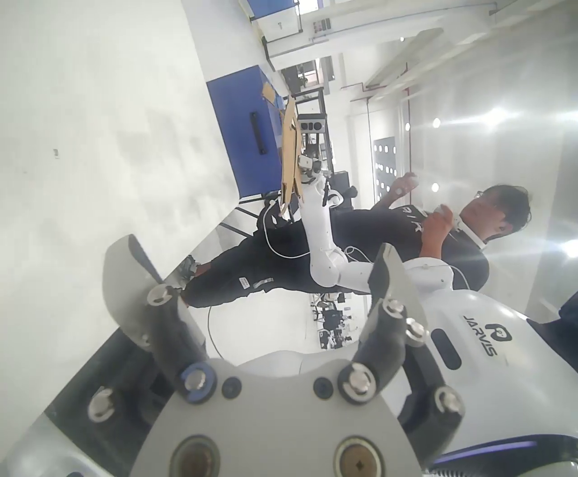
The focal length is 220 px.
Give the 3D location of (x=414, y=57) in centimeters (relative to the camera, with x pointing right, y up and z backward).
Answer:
(363.9, 489.9, -545.8)

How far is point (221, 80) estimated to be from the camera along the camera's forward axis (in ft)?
2.257

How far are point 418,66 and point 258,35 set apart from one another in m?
4.065

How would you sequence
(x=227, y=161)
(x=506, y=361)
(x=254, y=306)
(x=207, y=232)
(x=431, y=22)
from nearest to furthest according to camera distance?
1. (x=506, y=361)
2. (x=207, y=232)
3. (x=227, y=161)
4. (x=254, y=306)
5. (x=431, y=22)

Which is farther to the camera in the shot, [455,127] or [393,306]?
[455,127]

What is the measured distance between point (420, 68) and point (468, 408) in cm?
746.4

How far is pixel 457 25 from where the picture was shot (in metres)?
3.936

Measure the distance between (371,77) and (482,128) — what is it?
3581 millimetres

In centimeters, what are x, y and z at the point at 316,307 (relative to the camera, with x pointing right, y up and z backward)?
(100.8, -190.1, -593.9)

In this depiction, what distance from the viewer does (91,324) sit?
230 mm

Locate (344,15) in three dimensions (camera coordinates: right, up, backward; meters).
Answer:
(1.458, 5.046, -4.534)

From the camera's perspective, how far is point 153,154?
1.221ft

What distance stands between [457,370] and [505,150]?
5.976 meters

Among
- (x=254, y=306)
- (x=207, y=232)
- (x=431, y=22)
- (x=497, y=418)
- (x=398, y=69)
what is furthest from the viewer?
(x=398, y=69)

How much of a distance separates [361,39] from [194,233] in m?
6.709

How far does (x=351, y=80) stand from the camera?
635.9 cm

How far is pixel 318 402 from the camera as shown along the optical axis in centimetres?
5.3

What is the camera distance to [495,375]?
0.256 meters

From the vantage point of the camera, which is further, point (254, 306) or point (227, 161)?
point (254, 306)

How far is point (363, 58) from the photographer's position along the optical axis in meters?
5.933

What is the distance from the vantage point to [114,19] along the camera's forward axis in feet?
1.011

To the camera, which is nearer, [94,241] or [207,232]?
[94,241]

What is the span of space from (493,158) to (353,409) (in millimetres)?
6364
